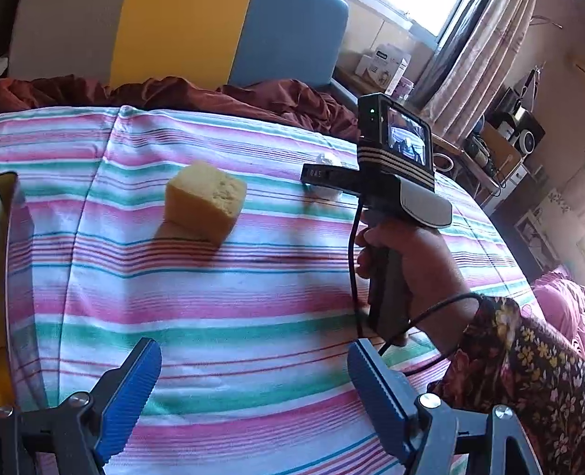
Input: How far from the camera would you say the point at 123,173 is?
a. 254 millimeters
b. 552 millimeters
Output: a
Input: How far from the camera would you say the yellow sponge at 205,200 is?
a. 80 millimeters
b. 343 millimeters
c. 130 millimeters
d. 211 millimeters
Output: d
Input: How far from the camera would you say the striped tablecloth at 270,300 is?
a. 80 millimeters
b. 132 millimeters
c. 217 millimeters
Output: c
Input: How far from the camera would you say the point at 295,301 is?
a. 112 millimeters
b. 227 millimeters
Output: b
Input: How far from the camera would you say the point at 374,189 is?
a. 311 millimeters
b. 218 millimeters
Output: b
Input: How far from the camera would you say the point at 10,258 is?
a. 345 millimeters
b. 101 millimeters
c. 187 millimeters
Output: b
